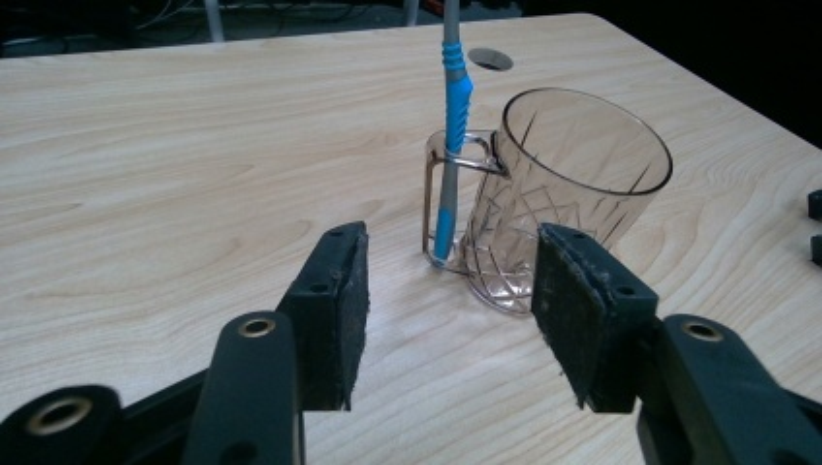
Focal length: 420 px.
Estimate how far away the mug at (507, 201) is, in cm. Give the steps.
Actual size ≈ 12.6 cm
Edges: (433, 263), (622, 108)
Size in the image = √((622 − 433)² + (263 − 108)²) = 244 px
Distance = focal length × actual size ÷ size in the image = 420 × 12.6 ÷ 244 = 21.7 cm
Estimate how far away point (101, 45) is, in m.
1.42
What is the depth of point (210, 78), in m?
0.34
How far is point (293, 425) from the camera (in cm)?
5.0
